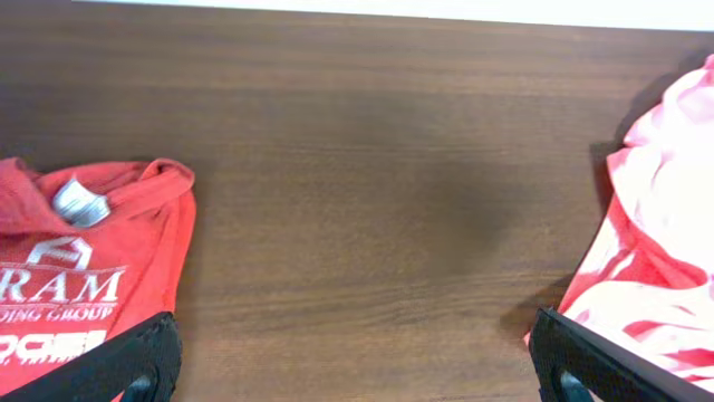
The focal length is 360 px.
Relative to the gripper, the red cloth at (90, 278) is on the left.
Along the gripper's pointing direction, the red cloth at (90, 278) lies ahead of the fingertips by 15.2 cm.
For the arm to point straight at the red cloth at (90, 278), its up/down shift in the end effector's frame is 10.3 cm down.
